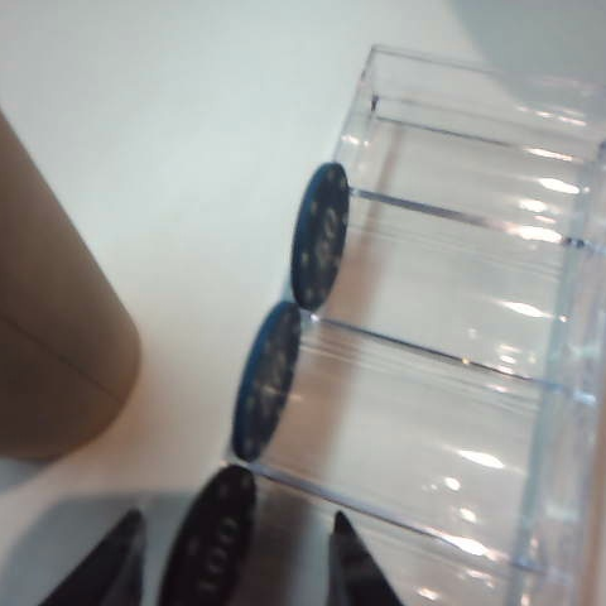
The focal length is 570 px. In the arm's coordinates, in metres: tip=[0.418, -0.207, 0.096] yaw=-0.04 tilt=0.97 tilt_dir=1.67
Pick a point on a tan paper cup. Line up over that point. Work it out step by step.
Tan paper cup: at (9, 344)
Spot straight below the gripper: (290, 551)
Gap right in the image: about -0.035 m
Gap up in the image: about 0.027 m
Image right, in the arm's axes = (cos(yaw), sin(yaw)) = (cos(-0.04), sin(-0.04)) = (0.999, -0.040)
Image up, in the arm's axes = (-sin(yaw), cos(yaw)) = (0.040, 0.999)
Move = gap right * image right + gap up * image up = -0.035 * (0.999, -0.040) + 0.027 * (0.040, 0.999) = (-0.034, 0.028) m
Goal = tip + move = (0.418, -0.207) + (-0.034, 0.028) = (0.384, -0.179) m
Length of the move = sqrt((-0.034)^2 + 0.028^2) = 0.044 m
Lined up to begin with (within 0.02 m)? 0.044 >= 0.02, so no
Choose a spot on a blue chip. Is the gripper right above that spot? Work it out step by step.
Blue chip: at (321, 230)
Spot straight below the gripper: (290, 551)
Gap right in the image: about 0.011 m
Gap up in the image: about 0.073 m
Image right, in the arm's axes = (cos(yaw), sin(yaw)) = (cos(-0.04), sin(-0.04)) = (0.999, -0.040)
Image up, in the arm's axes = (-sin(yaw), cos(yaw)) = (0.040, 0.999)
Move = gap right * image right + gap up * image up = 0.011 * (0.999, -0.040) + 0.073 * (0.040, 0.999) = (0.014, 0.072) m
Goal = tip + move = (0.418, -0.207) + (0.014, 0.072) = (0.432, -0.135) m
Length of the move = sqrt(0.014^2 + 0.072^2) = 0.073 m
Lined up (within 0.02 m)? 0.073 >= 0.02, so no
